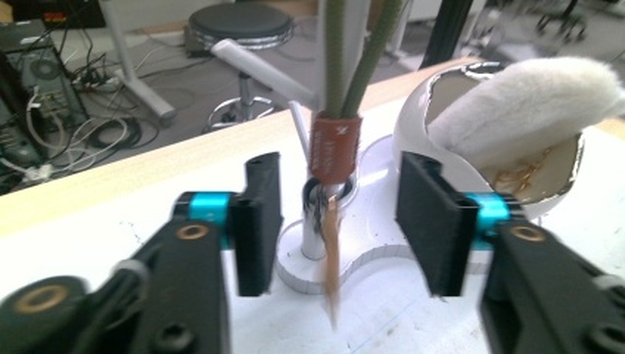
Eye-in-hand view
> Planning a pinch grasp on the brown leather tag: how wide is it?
0.9 in
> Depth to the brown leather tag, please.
5.9 in
